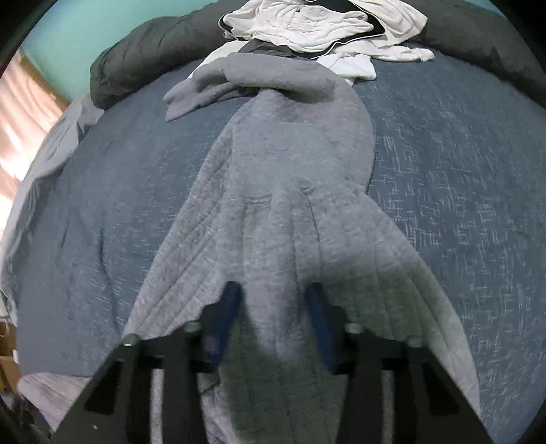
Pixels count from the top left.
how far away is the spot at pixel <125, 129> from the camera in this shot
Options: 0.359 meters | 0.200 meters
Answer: 0.359 meters
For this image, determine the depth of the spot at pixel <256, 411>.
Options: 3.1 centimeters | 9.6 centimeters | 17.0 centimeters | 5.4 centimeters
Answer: 9.6 centimeters
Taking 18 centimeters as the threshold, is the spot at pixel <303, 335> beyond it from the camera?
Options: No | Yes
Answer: No
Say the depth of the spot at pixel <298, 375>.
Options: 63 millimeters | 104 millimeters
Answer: 104 millimeters
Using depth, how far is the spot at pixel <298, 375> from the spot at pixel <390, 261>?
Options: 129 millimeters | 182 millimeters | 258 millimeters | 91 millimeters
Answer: 91 millimeters
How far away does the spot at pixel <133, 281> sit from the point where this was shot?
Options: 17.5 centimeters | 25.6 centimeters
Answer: 17.5 centimeters
